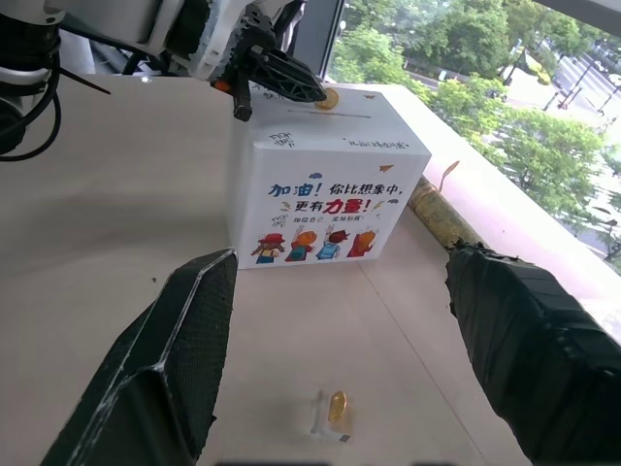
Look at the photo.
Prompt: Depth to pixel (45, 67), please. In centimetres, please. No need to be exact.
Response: Depth: 30 centimeters.

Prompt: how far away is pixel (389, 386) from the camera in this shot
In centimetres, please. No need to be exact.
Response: Its depth is about 35 centimeters.

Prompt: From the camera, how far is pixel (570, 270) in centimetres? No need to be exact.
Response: About 53 centimeters.

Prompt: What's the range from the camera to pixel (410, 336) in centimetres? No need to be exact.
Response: Depth: 40 centimeters.

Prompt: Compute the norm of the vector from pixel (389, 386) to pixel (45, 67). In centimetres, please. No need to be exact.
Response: Straight line: 40 centimeters.

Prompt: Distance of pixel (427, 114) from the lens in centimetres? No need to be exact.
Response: It's about 83 centimeters away.

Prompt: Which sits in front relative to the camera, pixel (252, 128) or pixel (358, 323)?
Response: Looks like pixel (252, 128).

